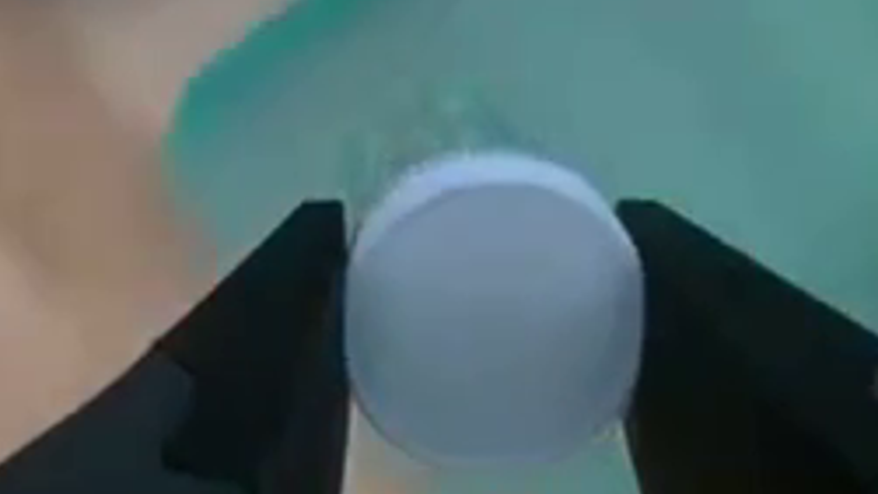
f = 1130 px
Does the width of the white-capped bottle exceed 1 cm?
yep
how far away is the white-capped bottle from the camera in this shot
9.2 cm
